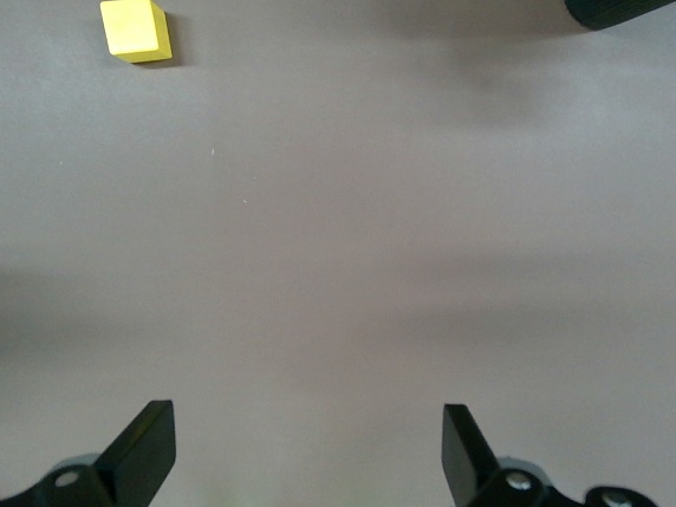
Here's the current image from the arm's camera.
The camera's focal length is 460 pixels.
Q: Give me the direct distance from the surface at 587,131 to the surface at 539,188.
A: ~3.5 inches
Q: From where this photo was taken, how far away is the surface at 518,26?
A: ~20.4 inches
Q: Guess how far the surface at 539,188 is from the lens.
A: ~22.2 inches
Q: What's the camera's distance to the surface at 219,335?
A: ~23.0 inches
